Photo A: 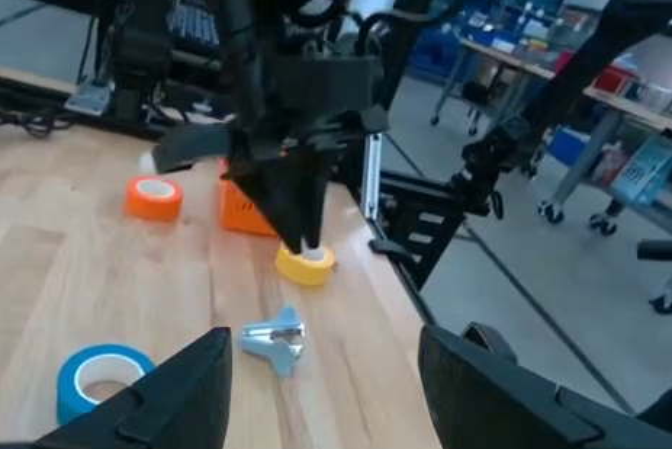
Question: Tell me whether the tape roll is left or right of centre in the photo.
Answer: left

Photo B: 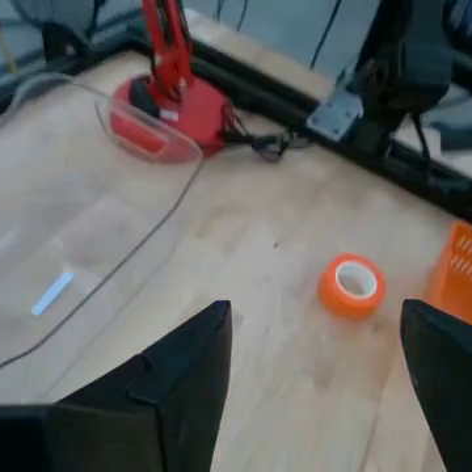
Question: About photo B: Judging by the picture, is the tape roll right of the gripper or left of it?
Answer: right

